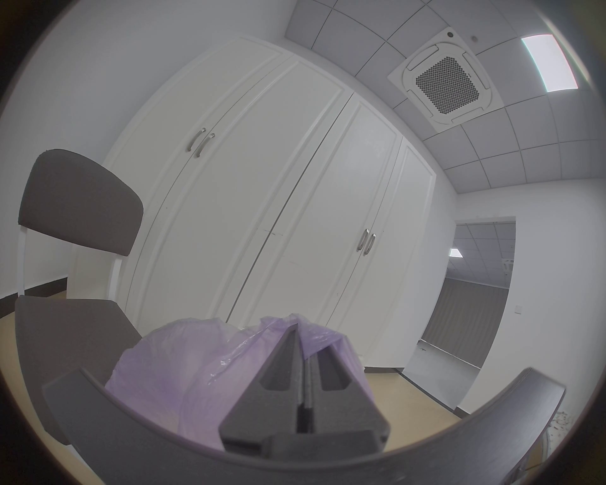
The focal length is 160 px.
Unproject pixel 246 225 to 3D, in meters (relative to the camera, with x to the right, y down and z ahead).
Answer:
(-0.198, -0.063, 0.557)

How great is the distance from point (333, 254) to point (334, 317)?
0.926 ft

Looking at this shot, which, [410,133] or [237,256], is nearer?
[237,256]

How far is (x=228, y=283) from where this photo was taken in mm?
543

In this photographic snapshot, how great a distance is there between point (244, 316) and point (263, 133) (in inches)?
27.80

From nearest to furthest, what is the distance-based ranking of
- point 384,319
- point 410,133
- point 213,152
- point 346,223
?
point 213,152 → point 346,223 → point 384,319 → point 410,133

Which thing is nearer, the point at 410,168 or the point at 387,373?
the point at 410,168

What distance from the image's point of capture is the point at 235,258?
1.800ft

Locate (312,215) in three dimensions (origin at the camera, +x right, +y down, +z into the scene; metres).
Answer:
(0.037, -0.107, 0.632)

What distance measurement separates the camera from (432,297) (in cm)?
186.9

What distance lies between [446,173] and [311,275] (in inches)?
109.86

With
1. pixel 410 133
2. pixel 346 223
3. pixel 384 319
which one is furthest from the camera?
pixel 410 133

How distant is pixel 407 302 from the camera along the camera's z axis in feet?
5.454

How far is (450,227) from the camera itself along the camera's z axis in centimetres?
196.6

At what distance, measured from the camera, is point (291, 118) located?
58.6cm

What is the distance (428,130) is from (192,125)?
2.433 metres

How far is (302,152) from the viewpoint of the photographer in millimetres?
609

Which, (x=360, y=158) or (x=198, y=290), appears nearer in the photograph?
(x=198, y=290)

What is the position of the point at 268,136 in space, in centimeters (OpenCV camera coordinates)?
(-13.5, -41.5, 56.3)

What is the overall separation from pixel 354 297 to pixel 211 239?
0.643 m

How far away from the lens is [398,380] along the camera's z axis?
1519 mm

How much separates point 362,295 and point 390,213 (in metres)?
0.432

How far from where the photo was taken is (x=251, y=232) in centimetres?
56.3
